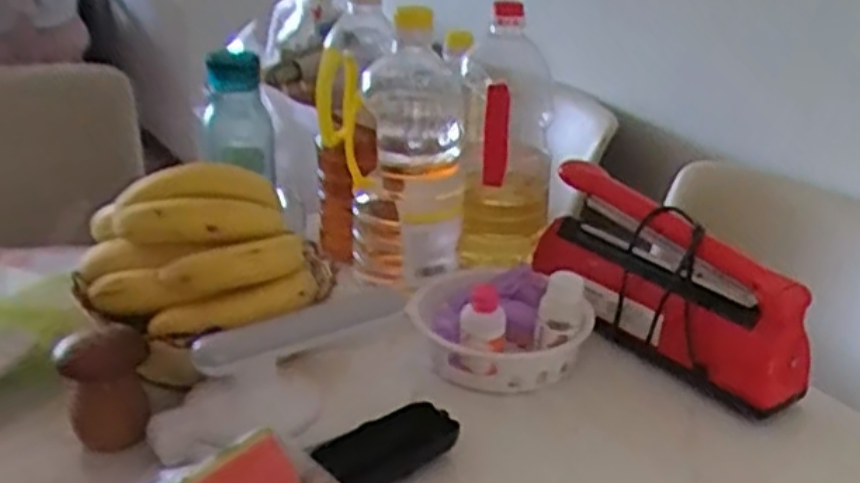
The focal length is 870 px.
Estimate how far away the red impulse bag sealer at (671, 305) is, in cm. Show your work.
Edges: (543, 231), (810, 380)
Physical size ≈ 28.4 cm
Apparent size = √((810 - 543)² + (380 - 231)²) = 306 px
Depth = focal length · physical size / apparent size = 870 · 28.4 / 306 = 80.7 cm
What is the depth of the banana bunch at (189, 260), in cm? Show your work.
Edges: (76, 270), (330, 270)
Physical size ≈ 21.2 cm
Apparent size = 330 - 76 = 254 px
Depth = focal length · physical size / apparent size = 870 · 21.2 / 254 = 72.6 cm
